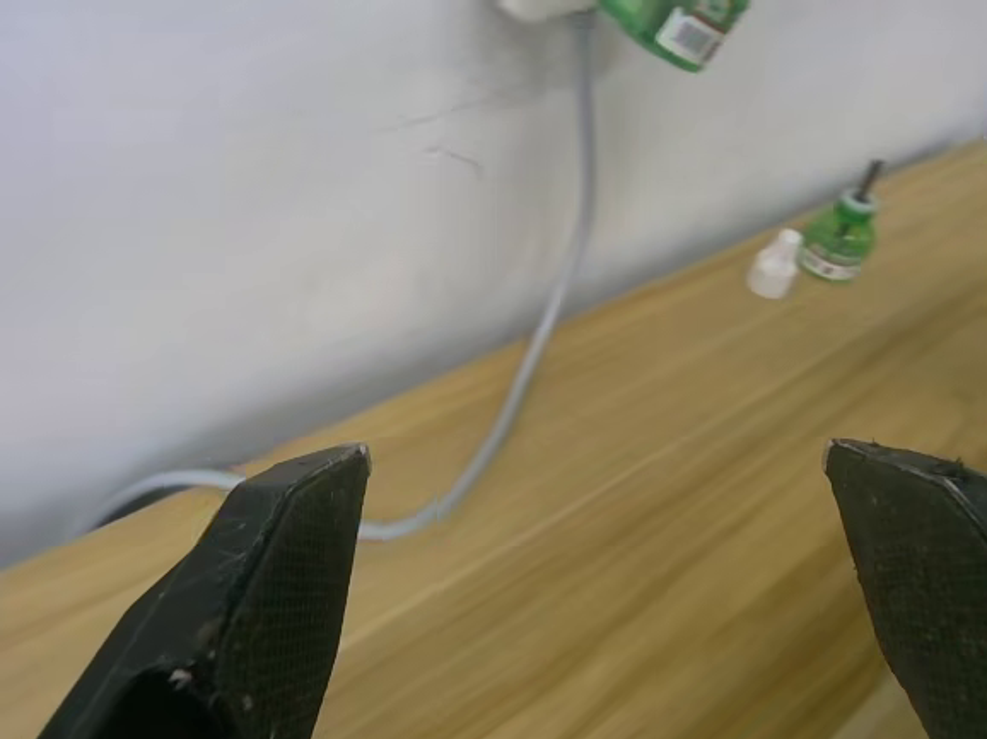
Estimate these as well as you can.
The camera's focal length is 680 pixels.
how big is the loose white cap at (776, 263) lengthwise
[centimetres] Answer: 4.1 cm
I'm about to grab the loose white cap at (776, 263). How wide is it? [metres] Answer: 0.025 m
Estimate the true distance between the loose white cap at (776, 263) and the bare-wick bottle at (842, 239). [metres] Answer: 0.054 m
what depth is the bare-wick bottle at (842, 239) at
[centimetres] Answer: 41.9 cm
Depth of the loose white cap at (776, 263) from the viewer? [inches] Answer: 15.9 in
